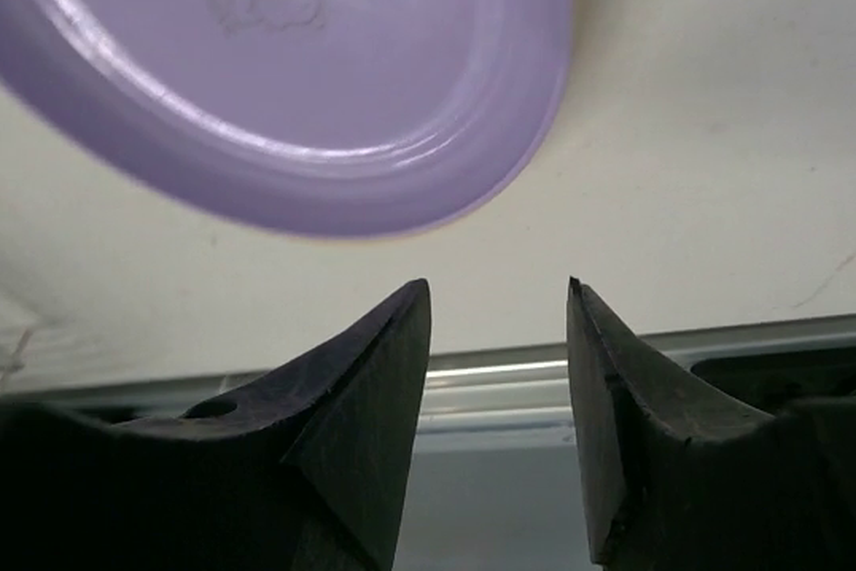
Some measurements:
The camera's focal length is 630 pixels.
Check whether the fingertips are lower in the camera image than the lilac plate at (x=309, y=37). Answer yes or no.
Yes.
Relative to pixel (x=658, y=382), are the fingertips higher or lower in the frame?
Higher.
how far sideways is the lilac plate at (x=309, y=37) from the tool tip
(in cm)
Left: 7.1 cm.
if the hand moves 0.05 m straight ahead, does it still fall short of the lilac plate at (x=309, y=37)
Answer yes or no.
Yes.
